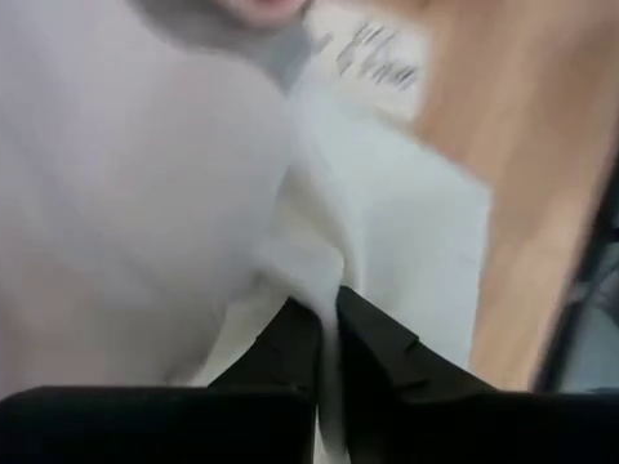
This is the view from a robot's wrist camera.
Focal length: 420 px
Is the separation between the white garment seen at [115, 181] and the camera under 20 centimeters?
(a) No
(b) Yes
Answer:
b
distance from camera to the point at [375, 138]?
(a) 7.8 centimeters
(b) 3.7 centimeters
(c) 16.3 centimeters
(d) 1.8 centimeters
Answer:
c
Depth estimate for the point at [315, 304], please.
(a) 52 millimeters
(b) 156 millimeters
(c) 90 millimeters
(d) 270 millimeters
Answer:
c
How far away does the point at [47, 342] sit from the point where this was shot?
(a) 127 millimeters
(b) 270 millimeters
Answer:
a
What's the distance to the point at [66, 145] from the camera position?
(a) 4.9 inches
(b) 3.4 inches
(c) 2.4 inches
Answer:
a
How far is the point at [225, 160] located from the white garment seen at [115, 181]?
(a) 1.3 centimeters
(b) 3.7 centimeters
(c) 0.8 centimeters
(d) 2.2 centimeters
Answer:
b
